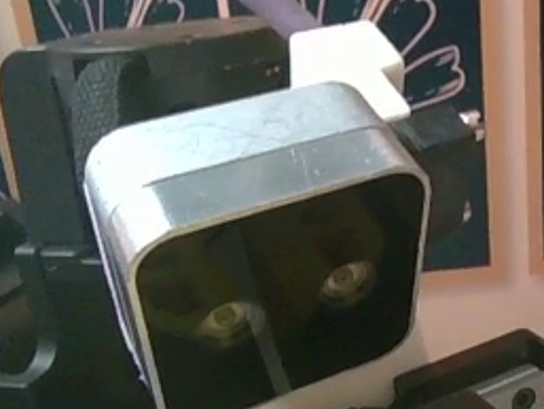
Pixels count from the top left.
Query: Camera-wise, the spot at (20, 329) or the spot at (20, 26), which is closer?
Result: The spot at (20, 329) is closest.
Query: Which is farther from the spot the photo was taken from, the spot at (517, 407) or the spot at (445, 100)?
Result: I'd go with the spot at (445, 100).
Query: What depth would a depth sensor at the camera report for the spot at (432, 314) in cm?
Result: The depth is 65.5 cm.
